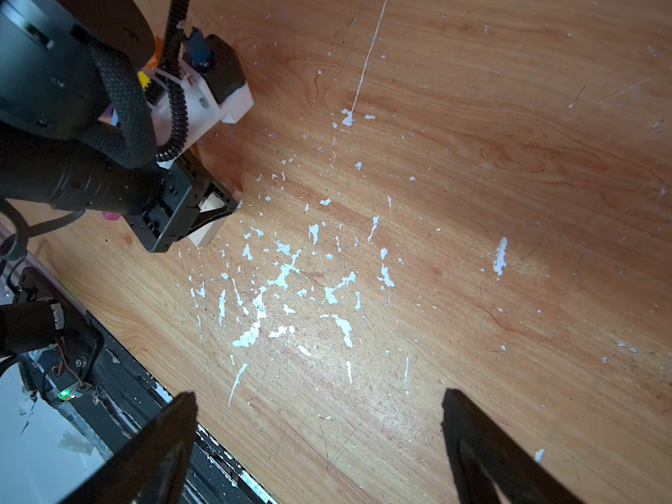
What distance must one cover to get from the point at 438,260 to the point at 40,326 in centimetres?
49.9

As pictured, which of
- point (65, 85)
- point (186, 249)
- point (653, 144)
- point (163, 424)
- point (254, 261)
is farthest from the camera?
point (186, 249)

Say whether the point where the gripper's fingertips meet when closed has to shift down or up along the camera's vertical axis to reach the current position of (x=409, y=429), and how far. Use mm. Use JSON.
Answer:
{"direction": "down", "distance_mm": 93}

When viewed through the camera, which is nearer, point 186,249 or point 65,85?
point 65,85

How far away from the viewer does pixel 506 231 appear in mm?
231

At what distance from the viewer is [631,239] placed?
209 millimetres

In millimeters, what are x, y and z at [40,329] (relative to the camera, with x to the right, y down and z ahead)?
(-392, 96, 354)

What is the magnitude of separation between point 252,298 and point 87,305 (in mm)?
267

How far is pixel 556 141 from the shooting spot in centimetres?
22.3

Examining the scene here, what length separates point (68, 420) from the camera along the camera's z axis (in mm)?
375

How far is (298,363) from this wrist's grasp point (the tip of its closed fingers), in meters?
0.20

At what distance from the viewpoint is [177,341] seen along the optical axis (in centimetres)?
32.5

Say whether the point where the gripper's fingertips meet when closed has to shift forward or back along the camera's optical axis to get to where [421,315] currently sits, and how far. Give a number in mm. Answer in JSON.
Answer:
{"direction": "forward", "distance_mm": 153}

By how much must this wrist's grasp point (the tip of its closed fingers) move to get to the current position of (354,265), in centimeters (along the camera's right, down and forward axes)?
(2.2, -3.7, 17.0)

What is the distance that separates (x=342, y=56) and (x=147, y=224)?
230 mm

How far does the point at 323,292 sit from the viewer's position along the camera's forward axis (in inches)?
10.81

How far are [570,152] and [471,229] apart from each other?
0.278 feet

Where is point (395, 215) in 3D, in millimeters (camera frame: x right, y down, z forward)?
(52, -31, 256)

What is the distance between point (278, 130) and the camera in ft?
0.96

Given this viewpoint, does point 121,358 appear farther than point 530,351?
Yes

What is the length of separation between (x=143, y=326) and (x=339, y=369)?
0.26 meters

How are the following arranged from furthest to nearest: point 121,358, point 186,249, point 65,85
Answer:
point 121,358
point 186,249
point 65,85

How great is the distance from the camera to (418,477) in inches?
9.70

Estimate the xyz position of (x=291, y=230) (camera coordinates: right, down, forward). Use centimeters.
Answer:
(-4.6, -2.1, 28.6)

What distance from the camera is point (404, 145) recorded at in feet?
0.84

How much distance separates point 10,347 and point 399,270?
0.47 m

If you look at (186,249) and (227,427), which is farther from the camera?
(186,249)
